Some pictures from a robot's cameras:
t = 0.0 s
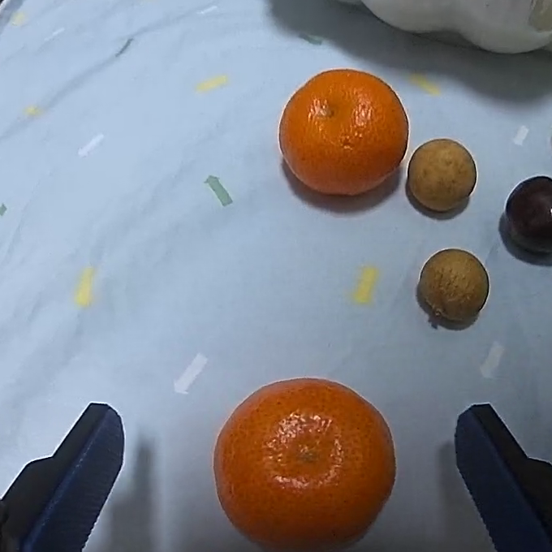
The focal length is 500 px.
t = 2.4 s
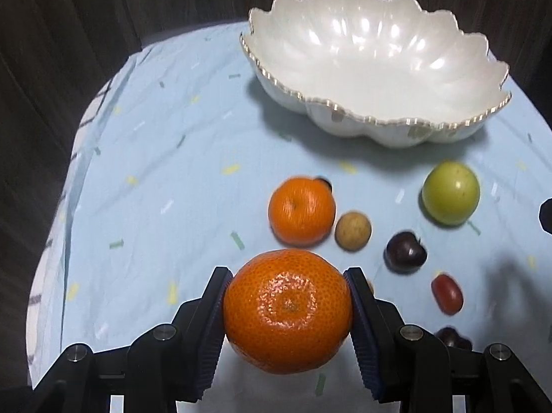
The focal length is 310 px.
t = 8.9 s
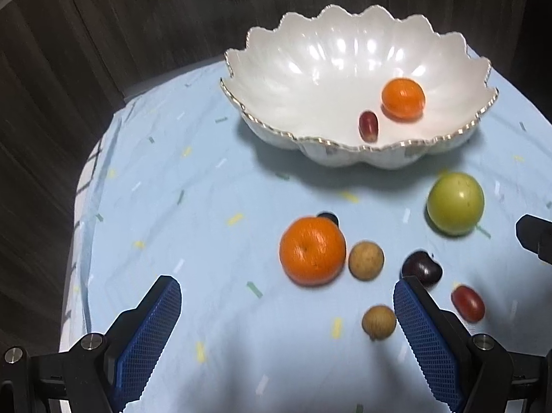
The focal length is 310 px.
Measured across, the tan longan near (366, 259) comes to 2.6cm.
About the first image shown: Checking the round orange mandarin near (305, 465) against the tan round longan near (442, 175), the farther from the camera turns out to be the tan round longan.
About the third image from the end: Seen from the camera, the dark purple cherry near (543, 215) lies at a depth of 15.8cm.
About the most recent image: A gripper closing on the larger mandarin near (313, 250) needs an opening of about 4.6cm.
